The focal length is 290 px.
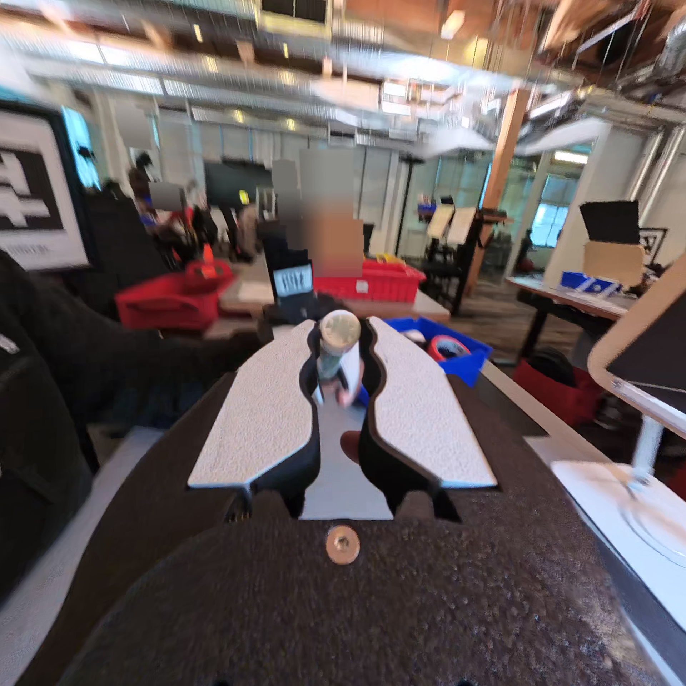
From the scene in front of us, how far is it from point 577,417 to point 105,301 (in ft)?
7.87

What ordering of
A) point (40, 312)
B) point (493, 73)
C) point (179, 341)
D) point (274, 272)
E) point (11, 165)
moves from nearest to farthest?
1. point (274, 272)
2. point (40, 312)
3. point (179, 341)
4. point (11, 165)
5. point (493, 73)

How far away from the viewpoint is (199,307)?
83.8cm

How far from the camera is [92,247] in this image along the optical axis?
65.4 cm

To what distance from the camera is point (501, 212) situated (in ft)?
10.41

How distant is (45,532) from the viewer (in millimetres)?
277

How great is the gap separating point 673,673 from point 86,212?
3.541ft

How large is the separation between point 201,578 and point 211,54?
635.2 cm

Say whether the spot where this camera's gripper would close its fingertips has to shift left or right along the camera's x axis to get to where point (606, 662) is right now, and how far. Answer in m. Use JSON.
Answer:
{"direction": "right", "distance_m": 0.036}

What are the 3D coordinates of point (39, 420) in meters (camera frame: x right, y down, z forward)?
(-0.320, 0.082, 0.303)

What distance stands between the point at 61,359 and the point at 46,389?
0.04 metres

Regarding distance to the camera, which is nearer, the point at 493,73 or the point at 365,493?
the point at 365,493

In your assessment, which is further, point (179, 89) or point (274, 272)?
point (179, 89)

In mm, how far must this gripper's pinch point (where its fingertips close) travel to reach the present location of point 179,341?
379

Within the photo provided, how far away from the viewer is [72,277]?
0.81 meters

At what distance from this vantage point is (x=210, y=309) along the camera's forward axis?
0.87 meters

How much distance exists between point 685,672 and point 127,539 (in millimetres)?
453

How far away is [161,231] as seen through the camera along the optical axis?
3.98 meters

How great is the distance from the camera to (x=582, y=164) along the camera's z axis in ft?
14.67

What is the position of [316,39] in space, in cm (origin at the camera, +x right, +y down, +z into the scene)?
(-26.4, -296.5, 281.5)

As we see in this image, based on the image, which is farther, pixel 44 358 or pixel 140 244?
pixel 140 244

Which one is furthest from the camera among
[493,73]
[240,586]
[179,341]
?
[493,73]

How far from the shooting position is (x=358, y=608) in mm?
43

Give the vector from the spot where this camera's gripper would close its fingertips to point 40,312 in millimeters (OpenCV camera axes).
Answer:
(-349, -27, 190)

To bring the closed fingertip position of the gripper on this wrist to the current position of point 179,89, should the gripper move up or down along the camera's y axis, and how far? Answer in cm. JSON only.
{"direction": "up", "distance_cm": 399.7}

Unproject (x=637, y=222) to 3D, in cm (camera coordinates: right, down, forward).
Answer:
(150.6, -61.7, 147.4)

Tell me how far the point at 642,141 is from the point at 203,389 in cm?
619.5
